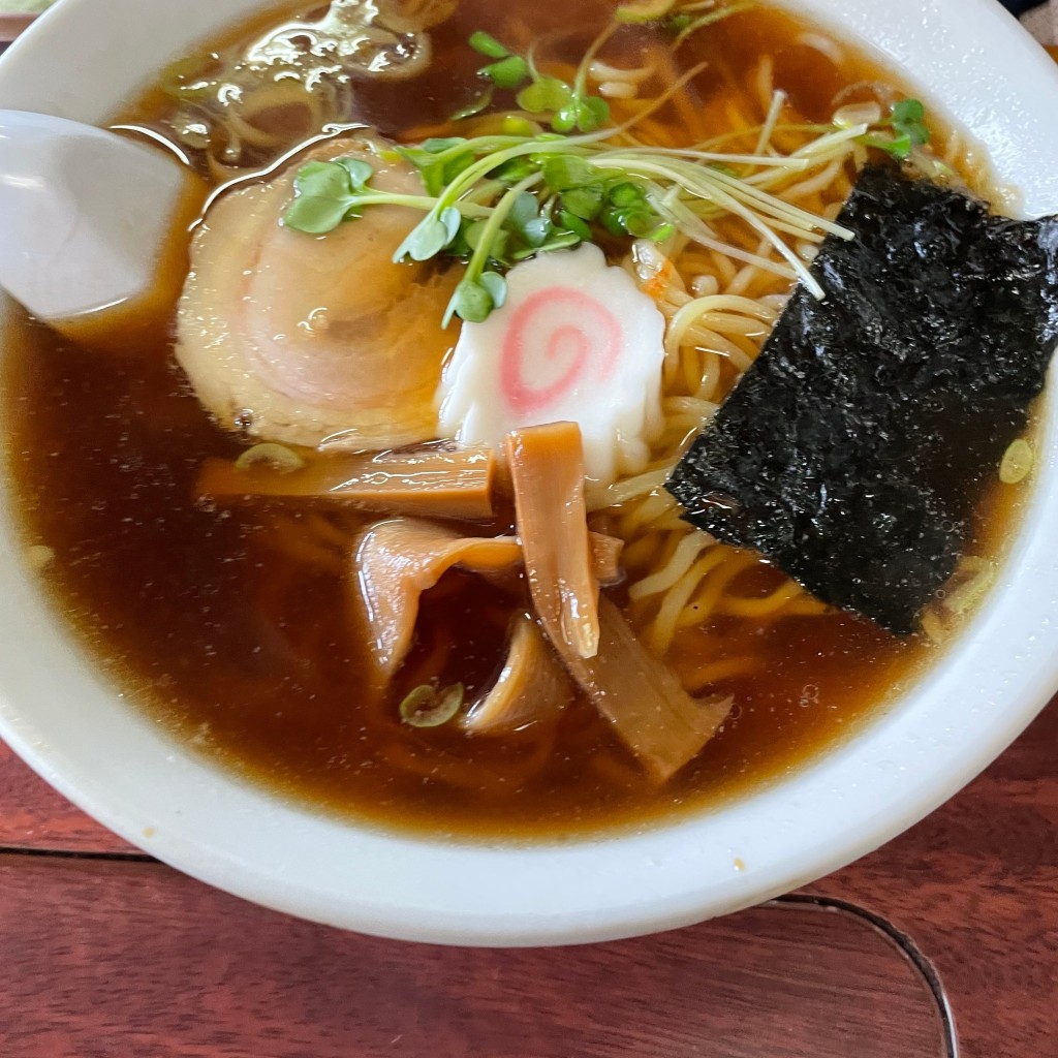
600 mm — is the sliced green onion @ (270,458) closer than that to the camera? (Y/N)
Y.
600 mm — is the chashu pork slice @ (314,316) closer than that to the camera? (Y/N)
Y.
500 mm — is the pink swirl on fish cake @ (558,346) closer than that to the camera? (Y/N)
Y.
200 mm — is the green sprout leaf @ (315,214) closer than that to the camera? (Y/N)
N.
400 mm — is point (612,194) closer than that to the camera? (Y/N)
Y.
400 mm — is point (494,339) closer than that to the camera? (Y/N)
Y.
